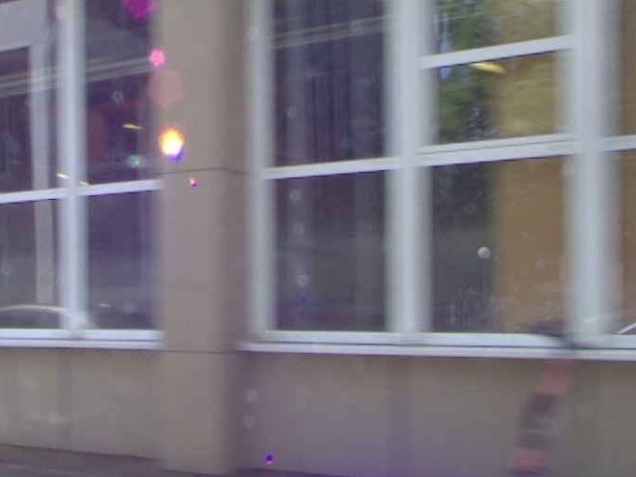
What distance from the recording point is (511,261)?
243 inches

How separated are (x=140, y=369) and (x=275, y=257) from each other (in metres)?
1.37

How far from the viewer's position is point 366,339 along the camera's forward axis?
21.2ft

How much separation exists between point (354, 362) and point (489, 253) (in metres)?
1.51

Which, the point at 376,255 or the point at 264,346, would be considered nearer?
the point at 264,346

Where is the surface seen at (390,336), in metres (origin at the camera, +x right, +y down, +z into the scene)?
(0.49, 0.65, 6.40)

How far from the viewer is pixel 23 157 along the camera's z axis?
26342 millimetres

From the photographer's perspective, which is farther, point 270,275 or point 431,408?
point 270,275

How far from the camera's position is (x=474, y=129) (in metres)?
25.2

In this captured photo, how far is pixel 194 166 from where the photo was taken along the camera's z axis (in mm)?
6506

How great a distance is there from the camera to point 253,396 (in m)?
6.60

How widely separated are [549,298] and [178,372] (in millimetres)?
2555

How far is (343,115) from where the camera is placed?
24093 millimetres

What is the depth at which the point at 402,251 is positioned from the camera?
636 cm

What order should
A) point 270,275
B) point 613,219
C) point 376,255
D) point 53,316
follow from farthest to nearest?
point 53,316 > point 376,255 > point 270,275 > point 613,219

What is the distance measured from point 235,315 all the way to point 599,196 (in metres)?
2.50

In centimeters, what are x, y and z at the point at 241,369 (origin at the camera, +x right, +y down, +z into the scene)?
(-56, 90, 655)

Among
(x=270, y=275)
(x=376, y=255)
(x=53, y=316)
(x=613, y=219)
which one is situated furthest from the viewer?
(x=53, y=316)

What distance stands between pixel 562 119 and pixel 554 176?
0.35 meters

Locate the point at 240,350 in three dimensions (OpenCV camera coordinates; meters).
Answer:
(-0.56, 0.77, 6.53)

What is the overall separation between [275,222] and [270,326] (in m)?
0.75

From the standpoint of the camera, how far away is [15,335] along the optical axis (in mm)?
7843
